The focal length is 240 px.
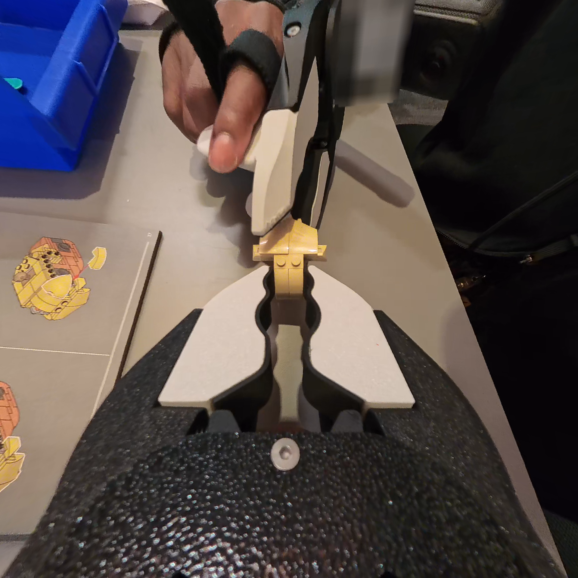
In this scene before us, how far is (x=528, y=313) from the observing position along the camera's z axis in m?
0.180

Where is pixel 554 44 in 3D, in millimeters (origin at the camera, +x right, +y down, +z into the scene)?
(187, -172, 171)

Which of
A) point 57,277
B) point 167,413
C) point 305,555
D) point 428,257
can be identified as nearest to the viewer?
point 305,555

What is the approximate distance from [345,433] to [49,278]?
209 millimetres

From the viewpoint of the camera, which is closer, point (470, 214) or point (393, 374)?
point (393, 374)

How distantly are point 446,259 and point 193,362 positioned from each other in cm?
25.0

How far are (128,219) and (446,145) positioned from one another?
30.8 centimetres

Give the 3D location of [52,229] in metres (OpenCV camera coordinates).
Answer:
(-0.171, -0.043, 0.176)

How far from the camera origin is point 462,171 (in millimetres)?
233

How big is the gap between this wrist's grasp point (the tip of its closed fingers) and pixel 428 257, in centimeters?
14.3

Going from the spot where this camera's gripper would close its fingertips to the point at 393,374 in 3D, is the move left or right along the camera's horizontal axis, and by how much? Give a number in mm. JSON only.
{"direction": "right", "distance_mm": 31}

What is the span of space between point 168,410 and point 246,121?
0.124m

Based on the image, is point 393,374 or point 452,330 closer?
point 393,374

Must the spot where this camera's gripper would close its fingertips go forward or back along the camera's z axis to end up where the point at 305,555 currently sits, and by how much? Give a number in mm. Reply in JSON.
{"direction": "back", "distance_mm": 106}

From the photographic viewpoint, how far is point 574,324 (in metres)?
0.156

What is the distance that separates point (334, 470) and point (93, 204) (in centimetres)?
23.8

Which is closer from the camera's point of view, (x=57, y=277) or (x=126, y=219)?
(x=57, y=277)

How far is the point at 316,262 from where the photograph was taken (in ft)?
0.647

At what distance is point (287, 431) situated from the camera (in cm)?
15.1

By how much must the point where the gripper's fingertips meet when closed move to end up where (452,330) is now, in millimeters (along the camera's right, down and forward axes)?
(129, 43, 48)

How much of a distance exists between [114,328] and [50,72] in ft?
0.585

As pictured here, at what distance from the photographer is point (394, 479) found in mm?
46

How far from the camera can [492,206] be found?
209 millimetres

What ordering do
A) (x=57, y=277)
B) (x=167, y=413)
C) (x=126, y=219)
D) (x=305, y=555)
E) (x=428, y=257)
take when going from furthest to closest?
(x=428, y=257)
(x=126, y=219)
(x=57, y=277)
(x=167, y=413)
(x=305, y=555)

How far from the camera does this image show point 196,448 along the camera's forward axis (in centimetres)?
5.0

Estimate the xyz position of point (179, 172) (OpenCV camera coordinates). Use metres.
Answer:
(-0.096, -0.101, 0.211)

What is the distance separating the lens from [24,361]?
0.144 metres
